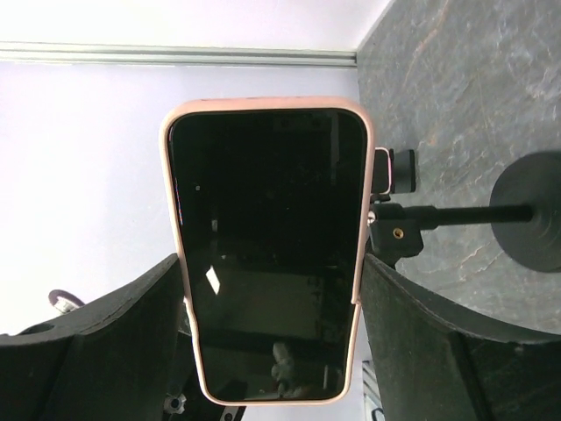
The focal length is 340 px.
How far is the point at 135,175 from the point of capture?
0.755 meters

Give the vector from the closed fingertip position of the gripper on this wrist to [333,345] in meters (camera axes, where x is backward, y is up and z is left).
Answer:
(-0.009, -0.041, -0.027)

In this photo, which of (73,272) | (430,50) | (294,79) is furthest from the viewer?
(294,79)

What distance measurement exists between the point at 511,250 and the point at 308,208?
1.031 feet

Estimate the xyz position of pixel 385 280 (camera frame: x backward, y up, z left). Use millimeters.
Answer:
(-110, -22, -34)

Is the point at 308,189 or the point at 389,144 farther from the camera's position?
the point at 389,144

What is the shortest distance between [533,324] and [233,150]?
37.4 centimetres

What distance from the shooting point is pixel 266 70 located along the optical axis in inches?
31.90

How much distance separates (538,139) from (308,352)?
0.317 meters

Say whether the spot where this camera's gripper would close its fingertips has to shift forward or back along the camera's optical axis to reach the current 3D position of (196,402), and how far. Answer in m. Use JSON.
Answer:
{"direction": "forward", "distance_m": 0.105}

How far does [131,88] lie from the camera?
764mm

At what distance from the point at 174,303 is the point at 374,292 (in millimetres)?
71

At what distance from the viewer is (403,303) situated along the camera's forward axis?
93mm

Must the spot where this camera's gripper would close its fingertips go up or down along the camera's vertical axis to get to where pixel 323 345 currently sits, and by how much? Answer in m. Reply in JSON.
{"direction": "down", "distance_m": 0.041}

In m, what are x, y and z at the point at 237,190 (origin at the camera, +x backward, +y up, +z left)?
(-0.128, 0.008, 0.015)

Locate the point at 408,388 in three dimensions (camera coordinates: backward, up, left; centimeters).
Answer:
(-9.1, -4.7, -3.5)

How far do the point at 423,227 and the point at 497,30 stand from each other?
0.253 metres

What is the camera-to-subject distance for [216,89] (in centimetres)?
79.1

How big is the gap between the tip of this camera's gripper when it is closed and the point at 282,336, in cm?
3.7

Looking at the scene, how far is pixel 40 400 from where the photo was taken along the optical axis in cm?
5.7

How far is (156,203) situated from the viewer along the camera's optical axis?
2.488ft

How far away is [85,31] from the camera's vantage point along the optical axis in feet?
2.289

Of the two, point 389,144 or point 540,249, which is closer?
point 540,249

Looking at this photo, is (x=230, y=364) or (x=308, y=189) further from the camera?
(x=230, y=364)

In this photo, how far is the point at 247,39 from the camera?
750 millimetres

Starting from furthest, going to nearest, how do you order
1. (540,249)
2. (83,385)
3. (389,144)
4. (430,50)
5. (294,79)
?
(294,79) → (389,144) → (430,50) → (540,249) → (83,385)

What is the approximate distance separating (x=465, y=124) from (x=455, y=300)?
23.1cm
